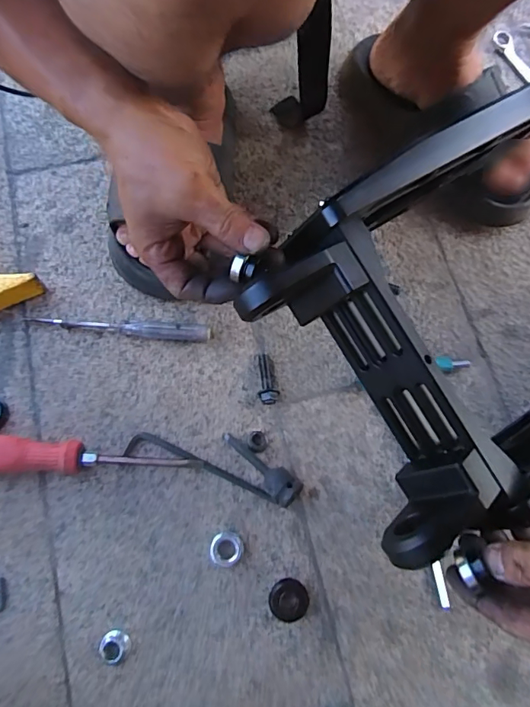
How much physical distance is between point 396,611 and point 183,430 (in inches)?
8.78

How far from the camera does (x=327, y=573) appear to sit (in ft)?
1.279

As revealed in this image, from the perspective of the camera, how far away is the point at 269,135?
521 mm

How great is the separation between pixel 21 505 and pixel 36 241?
246 millimetres

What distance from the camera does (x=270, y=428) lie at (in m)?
0.425

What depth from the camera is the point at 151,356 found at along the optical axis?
0.441 metres

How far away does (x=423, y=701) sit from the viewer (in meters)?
0.363

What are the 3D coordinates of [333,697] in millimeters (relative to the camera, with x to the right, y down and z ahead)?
(51, 256, 363)

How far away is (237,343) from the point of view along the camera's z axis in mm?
448

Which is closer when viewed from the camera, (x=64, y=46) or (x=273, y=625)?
(x=64, y=46)

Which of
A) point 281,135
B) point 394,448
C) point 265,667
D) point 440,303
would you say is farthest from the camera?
point 281,135

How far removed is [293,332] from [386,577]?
0.219m

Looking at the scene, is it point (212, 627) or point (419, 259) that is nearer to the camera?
point (212, 627)

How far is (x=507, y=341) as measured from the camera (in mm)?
458

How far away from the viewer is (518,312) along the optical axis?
466 mm

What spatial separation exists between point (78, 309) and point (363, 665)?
15.02 inches

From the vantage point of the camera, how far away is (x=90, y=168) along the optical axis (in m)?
0.500

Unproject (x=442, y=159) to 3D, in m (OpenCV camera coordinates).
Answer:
(0.124, -0.136, 0.341)

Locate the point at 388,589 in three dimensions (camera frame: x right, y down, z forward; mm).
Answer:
(98, 187, 387)

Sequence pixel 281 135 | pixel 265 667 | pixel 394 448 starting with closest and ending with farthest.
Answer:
pixel 265 667 → pixel 394 448 → pixel 281 135

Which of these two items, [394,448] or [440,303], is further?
[440,303]

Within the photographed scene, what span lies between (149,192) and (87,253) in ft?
0.670

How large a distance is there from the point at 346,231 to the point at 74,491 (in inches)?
11.77
